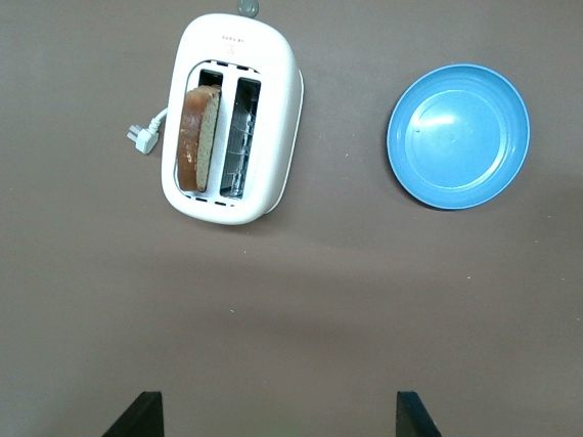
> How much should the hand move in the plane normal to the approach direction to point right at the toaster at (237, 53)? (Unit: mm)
Left by 61 mm / up by 244 mm
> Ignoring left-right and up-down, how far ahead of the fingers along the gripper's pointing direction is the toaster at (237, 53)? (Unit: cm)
26.9 cm
